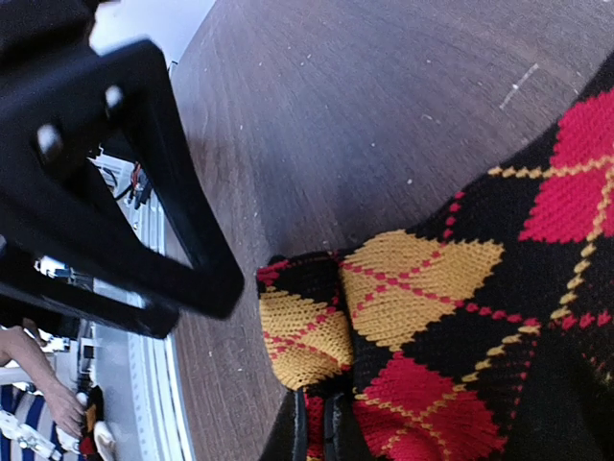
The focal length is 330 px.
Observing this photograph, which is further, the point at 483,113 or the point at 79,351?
the point at 79,351

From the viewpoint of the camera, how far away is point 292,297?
3.58 inches

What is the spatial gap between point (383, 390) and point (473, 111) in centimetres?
8.2

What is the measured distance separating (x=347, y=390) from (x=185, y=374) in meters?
0.15

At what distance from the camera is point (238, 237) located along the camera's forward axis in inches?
6.58

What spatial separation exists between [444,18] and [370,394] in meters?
0.13

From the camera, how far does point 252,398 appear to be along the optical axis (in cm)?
13.2

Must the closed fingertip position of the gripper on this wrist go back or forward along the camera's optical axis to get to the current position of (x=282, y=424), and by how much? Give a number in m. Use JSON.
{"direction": "back", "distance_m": 0.022}

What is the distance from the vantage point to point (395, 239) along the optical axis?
8.8 centimetres

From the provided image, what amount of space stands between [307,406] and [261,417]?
6.1 cm

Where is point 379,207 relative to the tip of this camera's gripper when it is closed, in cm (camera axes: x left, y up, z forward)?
(-2.0, 6.1, 1.2)

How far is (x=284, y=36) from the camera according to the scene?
0.18 metres

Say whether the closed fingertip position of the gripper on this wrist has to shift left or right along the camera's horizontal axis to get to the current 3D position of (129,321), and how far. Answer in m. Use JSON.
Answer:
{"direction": "left", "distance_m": 0.069}

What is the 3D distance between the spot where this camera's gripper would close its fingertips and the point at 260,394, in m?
0.05

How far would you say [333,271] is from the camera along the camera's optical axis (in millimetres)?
92

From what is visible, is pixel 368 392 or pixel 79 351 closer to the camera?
pixel 368 392

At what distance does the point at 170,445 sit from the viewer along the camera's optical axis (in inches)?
7.58

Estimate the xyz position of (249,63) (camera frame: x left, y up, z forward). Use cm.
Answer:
(4.5, 12.0, 21.4)

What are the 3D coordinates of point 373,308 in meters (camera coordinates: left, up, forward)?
(-0.016, -0.021, 0.083)

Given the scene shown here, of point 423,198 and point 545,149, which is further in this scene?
point 423,198

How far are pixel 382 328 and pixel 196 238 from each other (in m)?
0.05

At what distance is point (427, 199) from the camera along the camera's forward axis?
0.09m

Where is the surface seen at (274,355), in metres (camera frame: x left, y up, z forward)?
(0.011, -0.037, 0.091)

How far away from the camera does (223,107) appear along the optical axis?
0.23 metres

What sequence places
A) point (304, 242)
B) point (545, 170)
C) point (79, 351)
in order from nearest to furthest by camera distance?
point (545, 170)
point (304, 242)
point (79, 351)

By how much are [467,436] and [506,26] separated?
0.12 m

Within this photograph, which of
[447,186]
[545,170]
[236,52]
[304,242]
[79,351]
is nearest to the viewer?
[545,170]
